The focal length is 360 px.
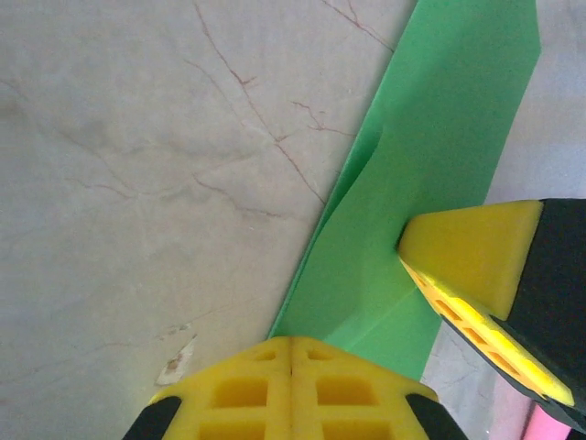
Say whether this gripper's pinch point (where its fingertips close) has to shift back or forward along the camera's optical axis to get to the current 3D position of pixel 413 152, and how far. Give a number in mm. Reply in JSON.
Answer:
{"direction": "forward", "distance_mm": 27}

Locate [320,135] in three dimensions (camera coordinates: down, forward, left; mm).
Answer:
(-22, 91, -8)

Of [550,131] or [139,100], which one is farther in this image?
[550,131]

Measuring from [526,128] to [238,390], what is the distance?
0.636 feet

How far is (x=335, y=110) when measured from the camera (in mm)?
93

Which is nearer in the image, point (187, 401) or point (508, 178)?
point (187, 401)

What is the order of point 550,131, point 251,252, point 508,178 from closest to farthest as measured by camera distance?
point 251,252
point 508,178
point 550,131

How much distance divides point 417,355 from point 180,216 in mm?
121

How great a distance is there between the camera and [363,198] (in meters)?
0.106

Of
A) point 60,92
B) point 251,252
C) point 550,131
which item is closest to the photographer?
point 60,92

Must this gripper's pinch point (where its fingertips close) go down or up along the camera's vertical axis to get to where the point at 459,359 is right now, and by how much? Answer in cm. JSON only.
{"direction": "down", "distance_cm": 3.5}

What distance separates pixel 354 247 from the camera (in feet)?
0.352

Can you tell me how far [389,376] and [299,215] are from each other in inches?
1.65

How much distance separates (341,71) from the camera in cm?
9.2

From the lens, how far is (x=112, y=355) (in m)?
0.066

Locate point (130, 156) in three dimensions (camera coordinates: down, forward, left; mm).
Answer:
(-11, 62, 27)

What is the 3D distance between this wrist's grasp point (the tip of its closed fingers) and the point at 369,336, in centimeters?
4.1

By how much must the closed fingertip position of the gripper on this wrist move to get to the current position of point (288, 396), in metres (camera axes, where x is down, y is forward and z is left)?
(-0.004, -0.030, 0.001)

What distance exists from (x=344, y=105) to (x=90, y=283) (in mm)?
72

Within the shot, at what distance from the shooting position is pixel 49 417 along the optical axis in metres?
0.061

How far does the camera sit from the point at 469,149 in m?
0.147

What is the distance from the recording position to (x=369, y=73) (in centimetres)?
9.9

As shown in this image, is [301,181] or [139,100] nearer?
[139,100]

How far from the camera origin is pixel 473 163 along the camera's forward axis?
5.99 inches

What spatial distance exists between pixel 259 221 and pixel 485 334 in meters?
0.079

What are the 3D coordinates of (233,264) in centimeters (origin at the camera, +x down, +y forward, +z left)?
(1.0, 8.1, 1.2)
